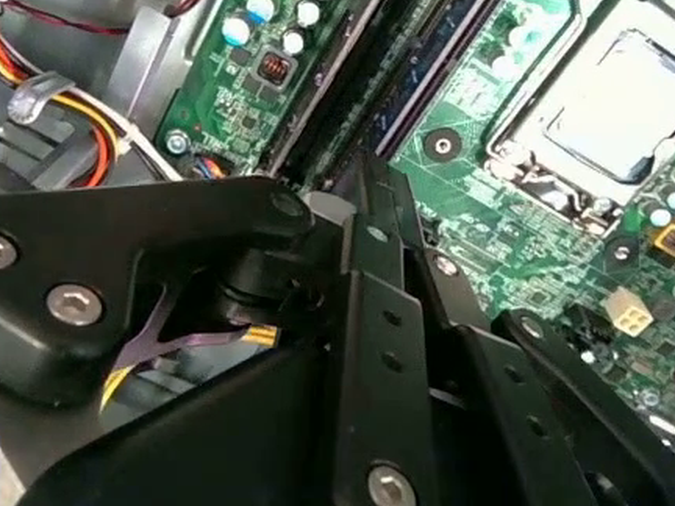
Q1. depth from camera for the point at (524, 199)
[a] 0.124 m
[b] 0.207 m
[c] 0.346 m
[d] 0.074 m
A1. b

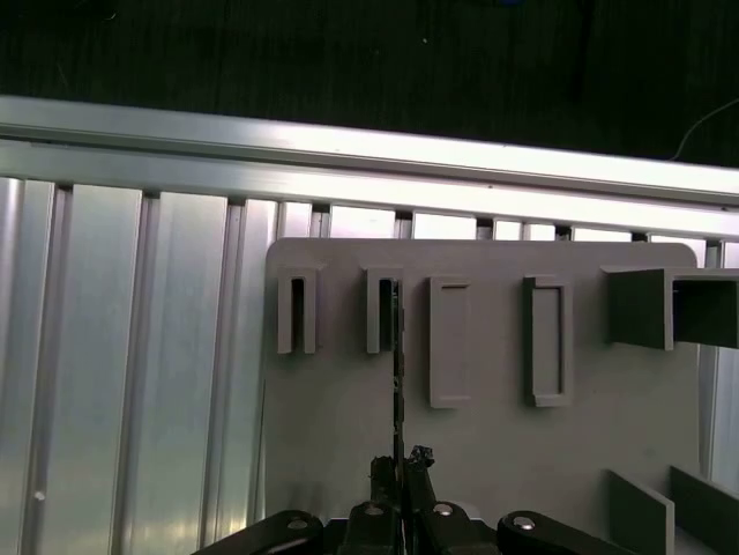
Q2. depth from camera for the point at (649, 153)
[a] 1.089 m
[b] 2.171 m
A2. a

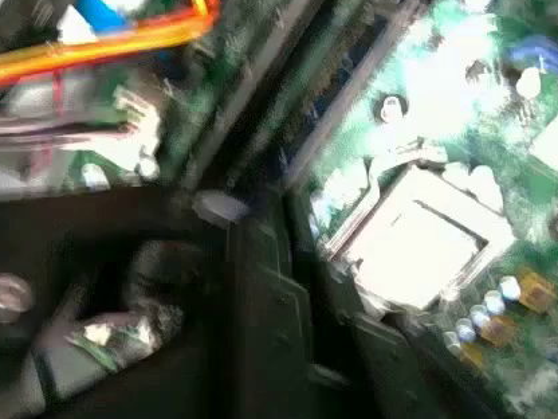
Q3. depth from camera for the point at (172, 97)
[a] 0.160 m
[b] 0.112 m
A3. a

